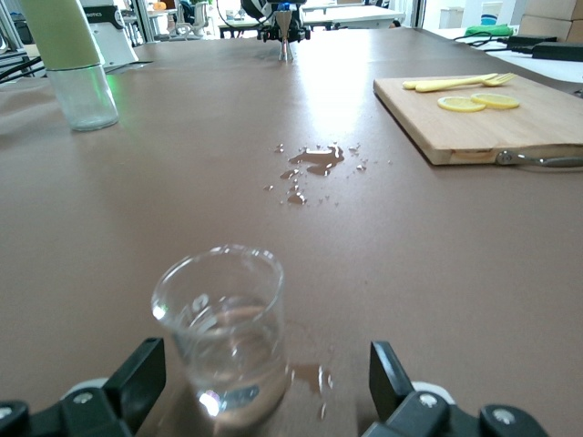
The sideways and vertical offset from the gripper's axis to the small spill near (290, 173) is 0.009 m right and 0.084 m up.
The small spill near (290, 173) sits 0.214 m from the gripper's fingertips.
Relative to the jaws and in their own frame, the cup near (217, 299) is 0.034 m left, 0.008 m up and 0.045 m forward.
